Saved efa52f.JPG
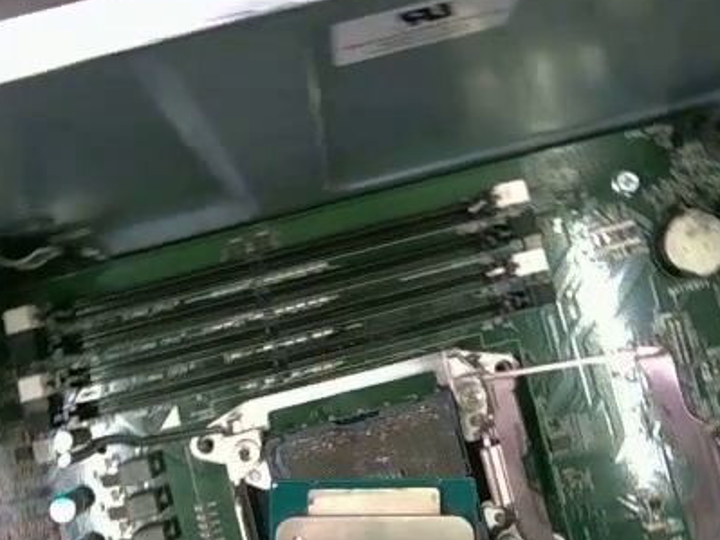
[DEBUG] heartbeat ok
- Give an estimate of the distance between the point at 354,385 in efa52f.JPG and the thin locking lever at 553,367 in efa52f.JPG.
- 61 mm
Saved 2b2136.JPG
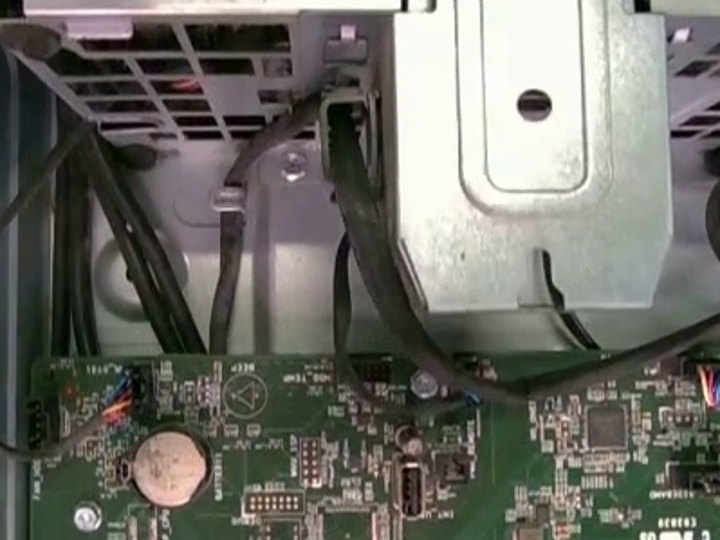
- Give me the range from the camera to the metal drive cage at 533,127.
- 126 mm
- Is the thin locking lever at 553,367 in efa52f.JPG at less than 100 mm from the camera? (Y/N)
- N
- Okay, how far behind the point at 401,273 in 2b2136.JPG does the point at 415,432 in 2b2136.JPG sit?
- 63 mm
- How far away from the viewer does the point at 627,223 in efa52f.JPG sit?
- 227 mm
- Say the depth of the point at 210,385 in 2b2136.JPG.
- 199 mm
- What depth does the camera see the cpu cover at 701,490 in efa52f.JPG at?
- 218 mm
